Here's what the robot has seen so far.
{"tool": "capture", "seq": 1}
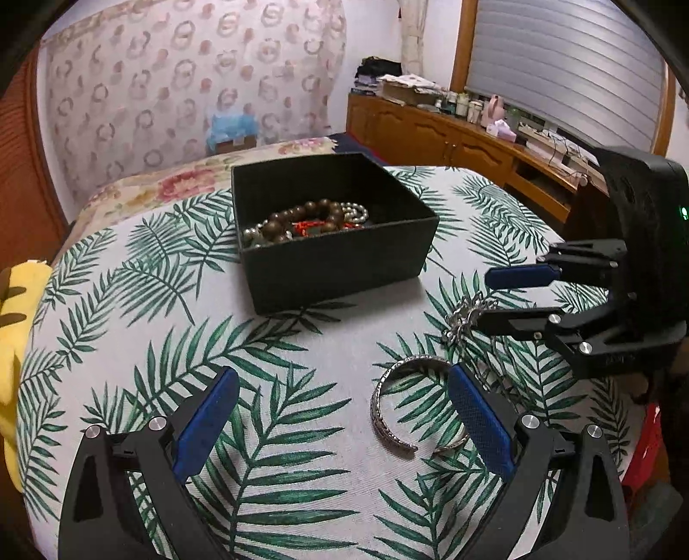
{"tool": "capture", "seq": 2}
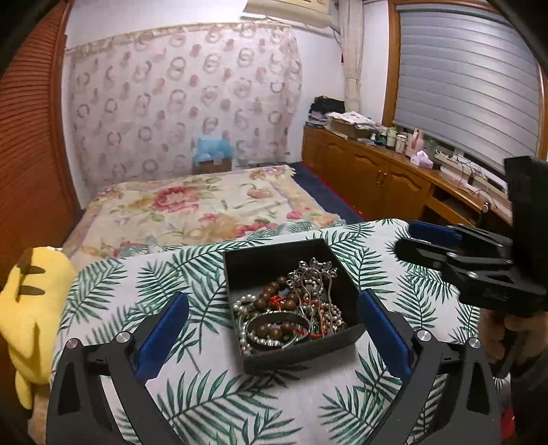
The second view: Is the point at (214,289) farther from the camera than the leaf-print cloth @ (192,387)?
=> yes
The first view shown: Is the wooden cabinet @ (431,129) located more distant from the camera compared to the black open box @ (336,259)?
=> yes
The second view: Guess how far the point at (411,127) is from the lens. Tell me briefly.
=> It's about 1.382 metres away.
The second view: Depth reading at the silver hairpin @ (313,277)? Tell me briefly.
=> I'd say 0.248 metres.
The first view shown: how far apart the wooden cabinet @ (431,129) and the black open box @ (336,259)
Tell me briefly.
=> They're about 1.588 metres apart.
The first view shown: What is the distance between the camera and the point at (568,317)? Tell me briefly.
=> About 0.102 metres from the camera.
